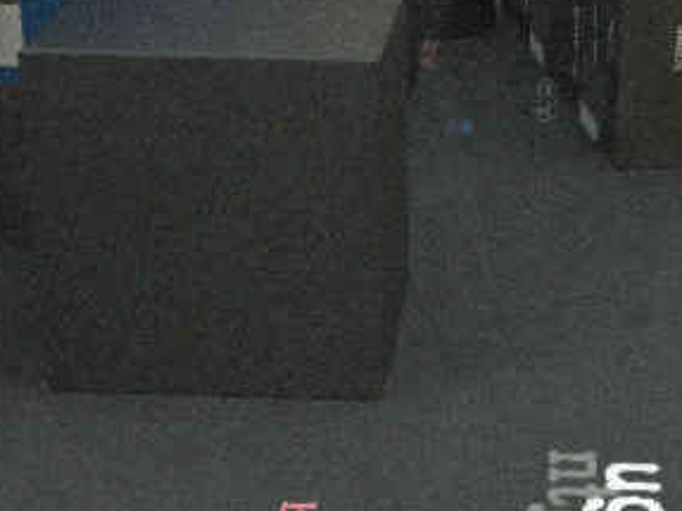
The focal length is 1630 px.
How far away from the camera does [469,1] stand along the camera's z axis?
559 millimetres

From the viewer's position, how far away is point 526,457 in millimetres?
310

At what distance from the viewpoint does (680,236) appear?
40.3 centimetres

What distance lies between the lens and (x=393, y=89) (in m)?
0.331

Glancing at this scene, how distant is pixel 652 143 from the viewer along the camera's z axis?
442mm

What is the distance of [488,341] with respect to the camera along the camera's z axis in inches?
13.95
